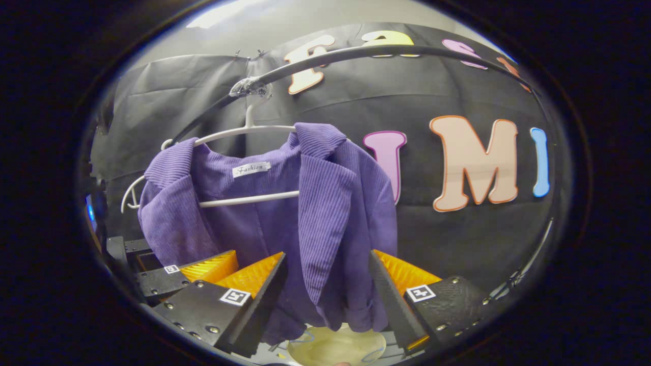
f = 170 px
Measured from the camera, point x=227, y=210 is 0.18 m away.
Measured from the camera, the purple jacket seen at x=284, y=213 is 0.20 m away.
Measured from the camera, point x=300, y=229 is 0.18 m away.
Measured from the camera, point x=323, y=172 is 0.17 m away.
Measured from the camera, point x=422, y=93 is 0.35 m away.
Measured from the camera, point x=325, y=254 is 0.16 m away.
